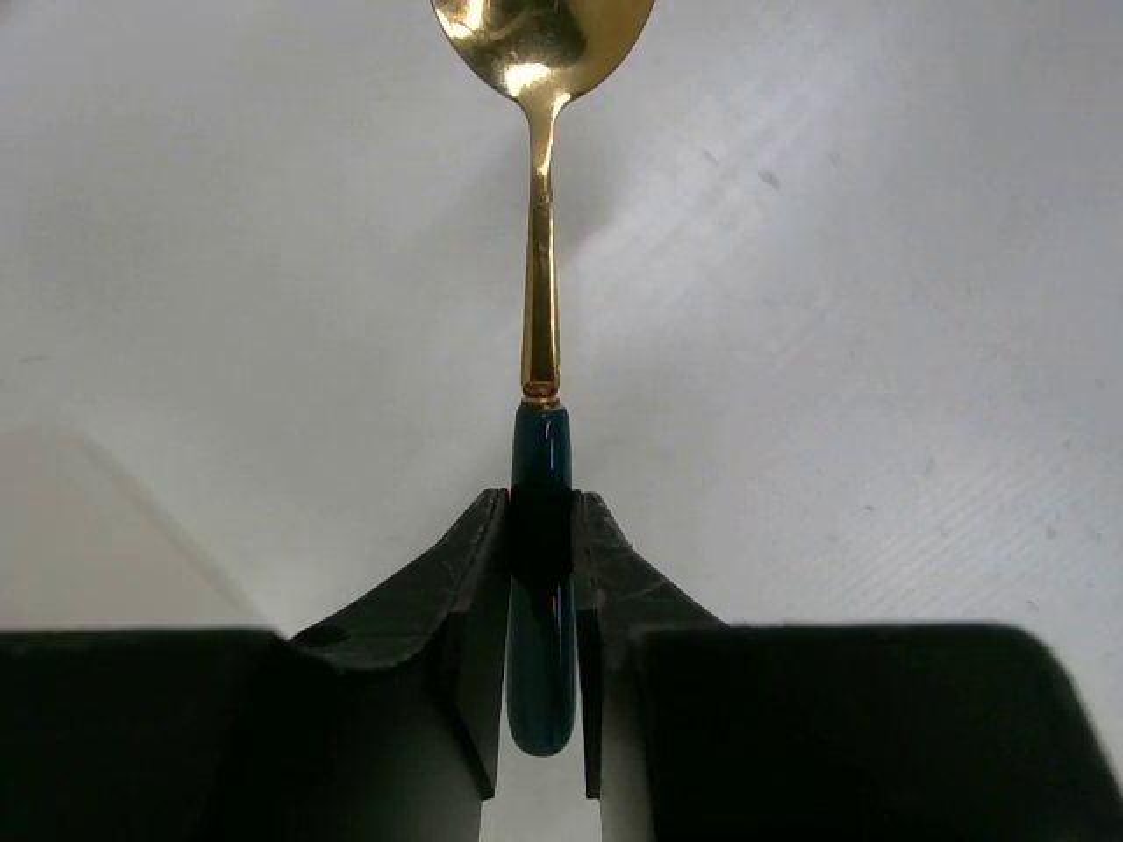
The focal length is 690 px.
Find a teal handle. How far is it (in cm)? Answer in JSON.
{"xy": [539, 621], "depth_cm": 13.3}
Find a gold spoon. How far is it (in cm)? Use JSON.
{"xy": [544, 53], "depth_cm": 11.9}
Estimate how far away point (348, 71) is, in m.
0.215
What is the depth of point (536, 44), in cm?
11.9
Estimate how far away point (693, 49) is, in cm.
20.8
